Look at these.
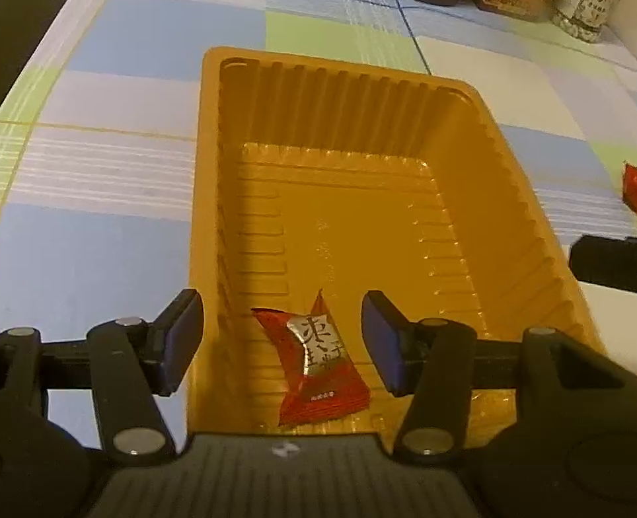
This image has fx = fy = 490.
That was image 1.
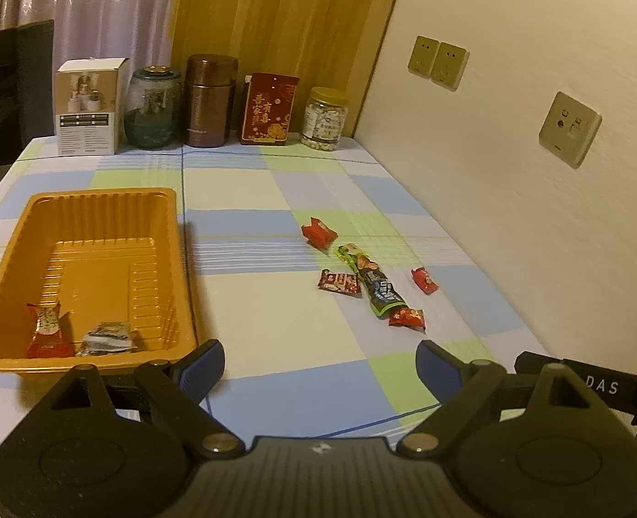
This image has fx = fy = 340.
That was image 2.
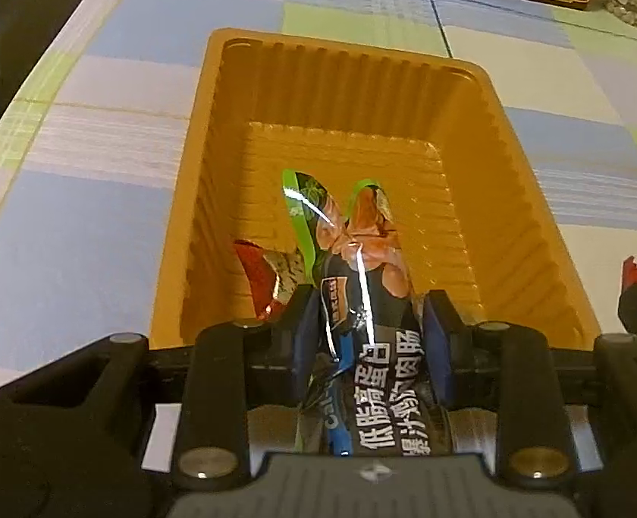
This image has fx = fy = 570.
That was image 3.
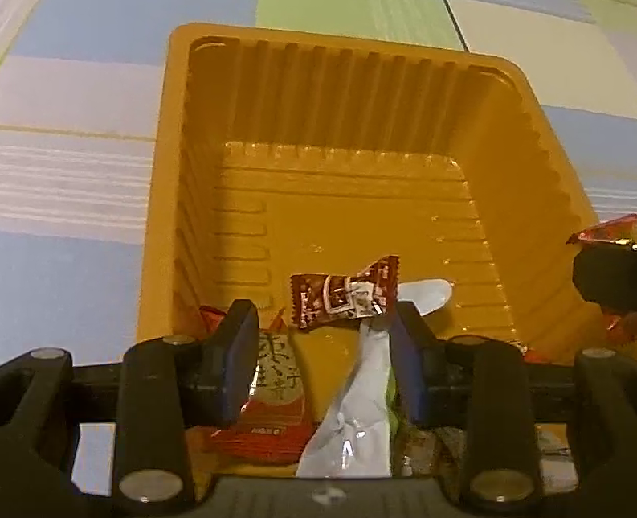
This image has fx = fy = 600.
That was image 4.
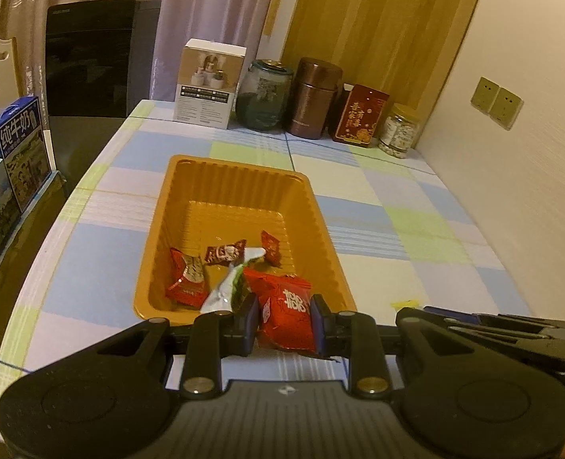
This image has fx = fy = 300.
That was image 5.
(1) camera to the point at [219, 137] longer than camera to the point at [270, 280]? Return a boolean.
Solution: true
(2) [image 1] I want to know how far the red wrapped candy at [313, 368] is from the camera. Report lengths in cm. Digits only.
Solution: 23.8
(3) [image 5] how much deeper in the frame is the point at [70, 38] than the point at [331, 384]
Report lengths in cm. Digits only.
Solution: 49.6
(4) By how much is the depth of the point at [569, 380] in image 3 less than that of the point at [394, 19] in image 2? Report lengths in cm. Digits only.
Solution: 60.5
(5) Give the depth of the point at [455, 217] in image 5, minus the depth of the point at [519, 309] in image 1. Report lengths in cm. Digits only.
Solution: 35.0
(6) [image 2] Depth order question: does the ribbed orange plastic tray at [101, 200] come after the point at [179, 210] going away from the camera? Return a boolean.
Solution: false
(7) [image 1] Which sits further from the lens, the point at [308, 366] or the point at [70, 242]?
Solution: point at [70, 242]
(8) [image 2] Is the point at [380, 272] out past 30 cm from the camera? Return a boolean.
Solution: true
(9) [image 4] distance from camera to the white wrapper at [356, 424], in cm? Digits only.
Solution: 23.9
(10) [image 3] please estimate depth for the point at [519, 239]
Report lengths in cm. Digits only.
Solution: 32.6
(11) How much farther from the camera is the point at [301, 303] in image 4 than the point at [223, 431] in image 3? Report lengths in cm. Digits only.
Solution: 21.3
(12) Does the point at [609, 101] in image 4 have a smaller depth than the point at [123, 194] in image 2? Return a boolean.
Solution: false
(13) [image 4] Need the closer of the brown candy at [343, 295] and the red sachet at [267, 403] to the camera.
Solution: red sachet
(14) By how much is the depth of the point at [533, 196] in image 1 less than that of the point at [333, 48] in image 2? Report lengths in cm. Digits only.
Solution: 42.7
